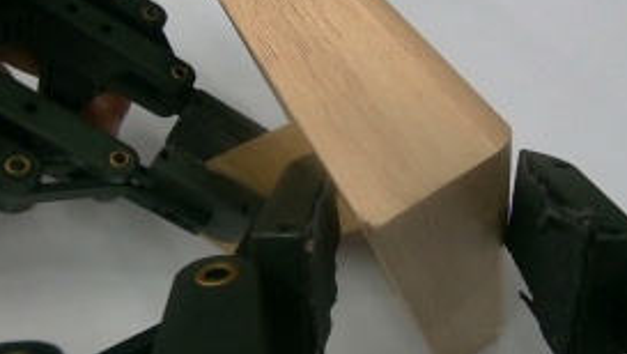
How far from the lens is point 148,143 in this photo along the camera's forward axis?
9.99 inches

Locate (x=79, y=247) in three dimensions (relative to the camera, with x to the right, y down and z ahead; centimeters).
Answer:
(-9.8, 2.9, 22.4)

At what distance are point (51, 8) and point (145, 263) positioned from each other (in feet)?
0.345

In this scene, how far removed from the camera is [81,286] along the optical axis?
0.697ft

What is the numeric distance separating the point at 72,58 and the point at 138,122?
0.334ft

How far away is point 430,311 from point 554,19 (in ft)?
0.750

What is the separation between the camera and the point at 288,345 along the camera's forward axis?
0.078m

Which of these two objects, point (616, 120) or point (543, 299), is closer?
point (543, 299)

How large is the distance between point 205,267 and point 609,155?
0.661 ft

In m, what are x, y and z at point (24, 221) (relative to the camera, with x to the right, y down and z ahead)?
(-0.126, 0.020, 0.236)

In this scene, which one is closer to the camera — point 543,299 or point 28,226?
point 543,299

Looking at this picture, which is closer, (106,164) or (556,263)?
(556,263)

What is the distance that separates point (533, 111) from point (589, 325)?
0.589 ft

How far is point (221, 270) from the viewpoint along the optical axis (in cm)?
7.4

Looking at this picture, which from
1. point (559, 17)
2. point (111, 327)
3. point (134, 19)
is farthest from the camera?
point (559, 17)

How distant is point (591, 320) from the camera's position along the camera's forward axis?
0.071 m

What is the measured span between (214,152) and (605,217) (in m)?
0.123

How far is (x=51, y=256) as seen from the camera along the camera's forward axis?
224mm

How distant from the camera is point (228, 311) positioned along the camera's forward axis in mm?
65

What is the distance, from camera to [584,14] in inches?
10.44

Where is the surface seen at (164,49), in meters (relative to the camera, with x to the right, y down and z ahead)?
(-0.047, -0.040, 0.164)

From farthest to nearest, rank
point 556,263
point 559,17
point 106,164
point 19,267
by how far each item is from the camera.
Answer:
1. point 559,17
2. point 19,267
3. point 106,164
4. point 556,263

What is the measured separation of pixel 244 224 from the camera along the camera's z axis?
0.152 metres
